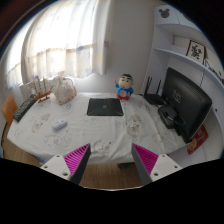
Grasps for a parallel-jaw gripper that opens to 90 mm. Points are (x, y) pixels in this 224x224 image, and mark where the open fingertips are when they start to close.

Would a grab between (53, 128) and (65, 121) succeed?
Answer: No

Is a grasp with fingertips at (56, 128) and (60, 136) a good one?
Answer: No

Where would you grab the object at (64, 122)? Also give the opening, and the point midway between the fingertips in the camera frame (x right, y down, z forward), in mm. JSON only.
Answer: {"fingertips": [[52, 124], [57, 131]], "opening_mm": 75, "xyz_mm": [-340, 97, 430]}

